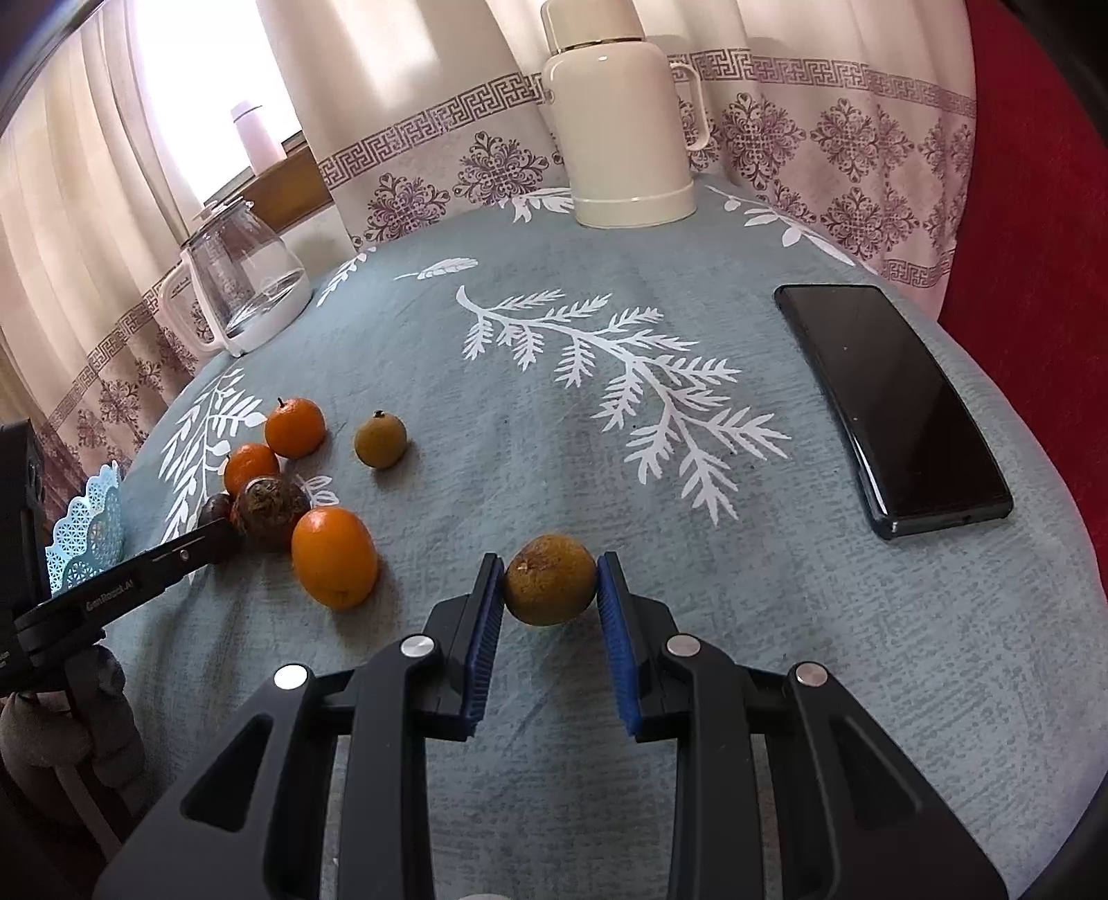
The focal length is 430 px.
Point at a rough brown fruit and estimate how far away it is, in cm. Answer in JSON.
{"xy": [271, 504], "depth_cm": 17.7}
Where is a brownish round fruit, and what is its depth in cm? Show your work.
Location: (552, 576)
Edge pixels: (504, 579), (595, 579)
Apparent span = 595 - 504 = 91 px
Real span: about 2.5 cm
Distance = focal length * real span / apparent span = 430 * 2.5 / 91 = 11.8 cm
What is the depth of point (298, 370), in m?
0.33
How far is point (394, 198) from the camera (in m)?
0.53
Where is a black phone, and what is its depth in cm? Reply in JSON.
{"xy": [886, 388], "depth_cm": 14.6}
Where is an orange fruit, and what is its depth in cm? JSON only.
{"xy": [332, 545], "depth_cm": 14.3}
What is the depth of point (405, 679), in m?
0.07
